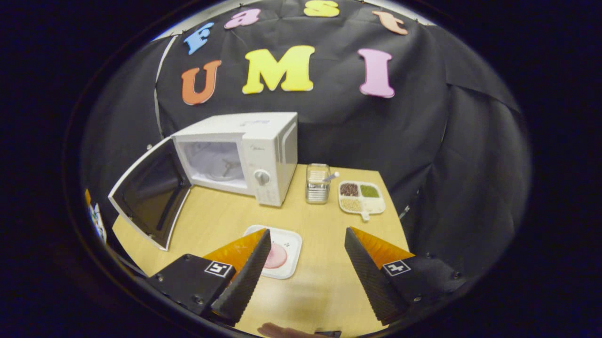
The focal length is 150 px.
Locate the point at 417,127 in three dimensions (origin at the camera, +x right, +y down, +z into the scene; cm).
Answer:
(61.4, -27.0, 59.6)

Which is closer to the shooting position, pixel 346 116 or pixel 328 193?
pixel 328 193

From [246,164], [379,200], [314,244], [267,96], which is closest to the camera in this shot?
[314,244]

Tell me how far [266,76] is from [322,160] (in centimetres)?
56.5

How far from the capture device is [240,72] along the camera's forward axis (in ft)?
1.721

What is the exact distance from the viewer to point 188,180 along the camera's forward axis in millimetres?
486

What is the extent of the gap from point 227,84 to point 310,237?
0.808m

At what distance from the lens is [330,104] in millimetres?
617

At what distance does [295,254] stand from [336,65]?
815mm

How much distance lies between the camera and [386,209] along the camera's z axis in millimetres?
450

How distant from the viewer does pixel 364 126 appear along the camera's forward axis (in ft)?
2.142

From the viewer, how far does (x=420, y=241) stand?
23.93 inches

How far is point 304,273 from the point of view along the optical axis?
0.269 metres

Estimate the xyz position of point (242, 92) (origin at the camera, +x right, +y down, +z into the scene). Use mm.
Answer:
(-290, -443, 595)

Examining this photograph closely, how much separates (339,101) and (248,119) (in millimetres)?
409

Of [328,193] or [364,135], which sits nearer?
[328,193]

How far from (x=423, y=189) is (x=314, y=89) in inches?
35.49

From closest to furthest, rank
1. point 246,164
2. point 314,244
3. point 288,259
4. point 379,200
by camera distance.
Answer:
point 288,259 → point 314,244 → point 246,164 → point 379,200

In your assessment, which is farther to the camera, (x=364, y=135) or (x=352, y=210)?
(x=364, y=135)

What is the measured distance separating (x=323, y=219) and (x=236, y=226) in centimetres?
25.9

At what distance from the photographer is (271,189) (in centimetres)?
40.9

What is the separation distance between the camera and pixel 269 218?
16.62 inches

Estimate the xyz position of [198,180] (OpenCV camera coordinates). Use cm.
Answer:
(-41.6, 3.4, 49.7)
